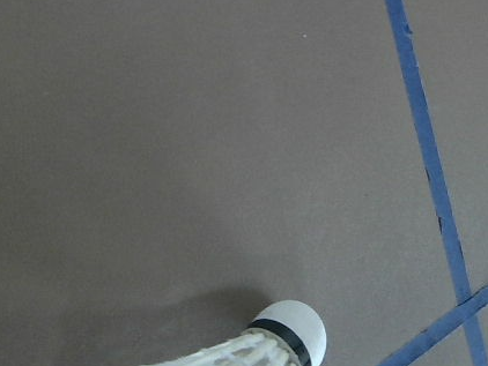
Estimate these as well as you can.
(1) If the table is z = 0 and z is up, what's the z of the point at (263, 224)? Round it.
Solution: About 0 centimeters.
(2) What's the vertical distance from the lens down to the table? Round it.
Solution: About 18 centimeters.
